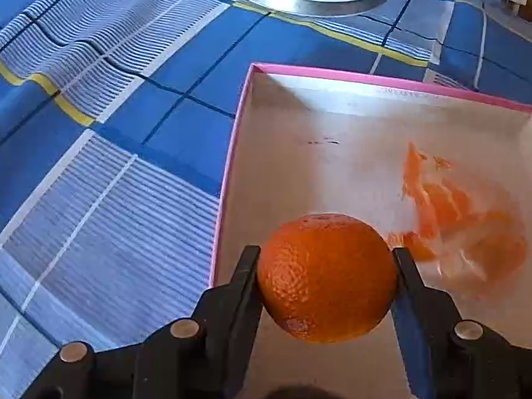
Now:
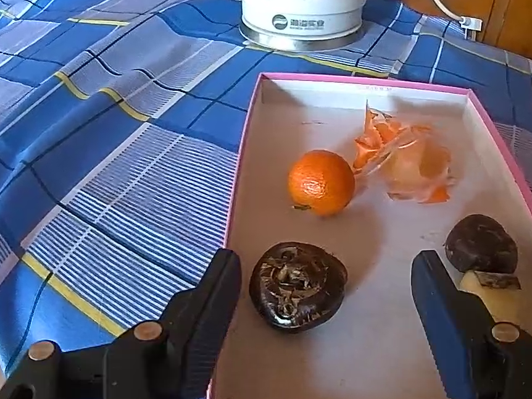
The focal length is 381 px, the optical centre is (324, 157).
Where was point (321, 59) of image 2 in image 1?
[335, 31]
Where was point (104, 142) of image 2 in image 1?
[32, 164]
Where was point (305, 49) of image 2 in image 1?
[313, 13]
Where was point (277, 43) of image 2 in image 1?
[276, 2]
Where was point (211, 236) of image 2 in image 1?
hidden
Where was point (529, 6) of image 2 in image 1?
out of view
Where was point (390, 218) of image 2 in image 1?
hidden
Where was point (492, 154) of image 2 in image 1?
out of view
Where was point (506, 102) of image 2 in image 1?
out of view
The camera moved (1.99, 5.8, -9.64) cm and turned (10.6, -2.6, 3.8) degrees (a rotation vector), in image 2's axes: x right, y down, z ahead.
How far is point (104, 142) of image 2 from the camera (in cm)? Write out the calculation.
In image 1: (32, 164)
Lens distortion: too large to triangulate
Depth by eye ≈ 26.6 cm
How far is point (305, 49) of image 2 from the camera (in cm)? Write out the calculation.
In image 1: (313, 13)
Lens distortion: too large to triangulate
Depth by eye ≈ 41.2 cm
